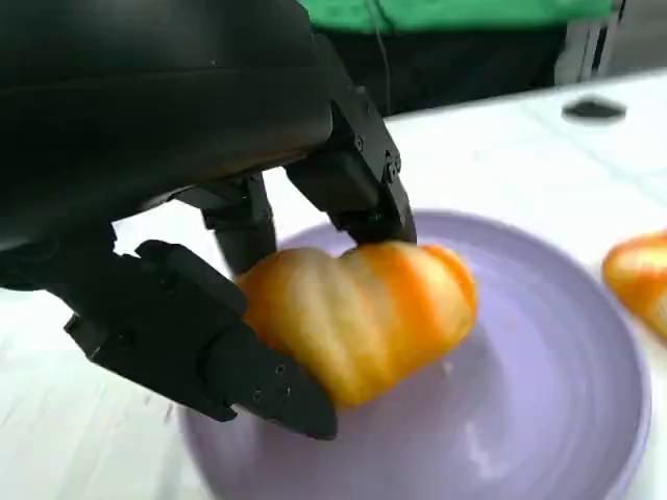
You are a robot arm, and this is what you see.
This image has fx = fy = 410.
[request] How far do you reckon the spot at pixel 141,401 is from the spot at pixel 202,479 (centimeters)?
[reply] 8.4 centimeters.
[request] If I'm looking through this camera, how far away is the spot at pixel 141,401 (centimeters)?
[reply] 20.7 centimeters.
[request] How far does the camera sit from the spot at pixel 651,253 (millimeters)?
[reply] 202 millimeters.
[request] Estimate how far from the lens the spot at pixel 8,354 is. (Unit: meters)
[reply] 0.249 meters.
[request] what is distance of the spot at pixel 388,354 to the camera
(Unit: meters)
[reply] 0.128 meters.
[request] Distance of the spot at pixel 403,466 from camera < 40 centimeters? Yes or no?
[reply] Yes.
